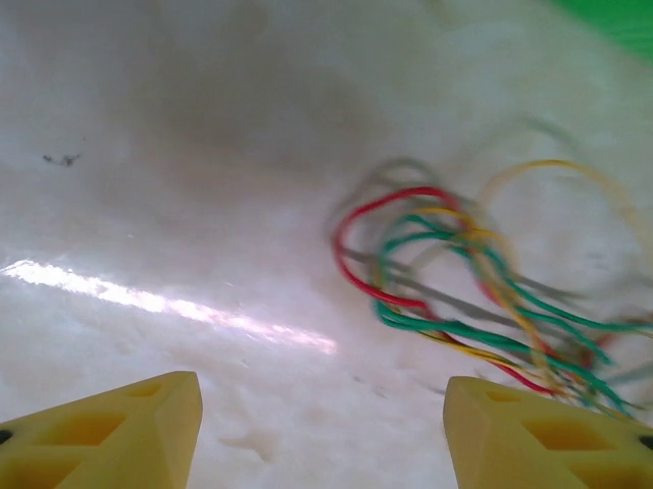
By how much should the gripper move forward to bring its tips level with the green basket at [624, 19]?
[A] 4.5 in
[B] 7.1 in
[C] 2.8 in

A

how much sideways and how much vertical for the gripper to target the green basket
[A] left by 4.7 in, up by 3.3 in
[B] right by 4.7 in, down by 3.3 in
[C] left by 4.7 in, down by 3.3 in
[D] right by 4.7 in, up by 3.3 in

D

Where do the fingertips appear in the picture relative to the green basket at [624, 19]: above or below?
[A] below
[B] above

A

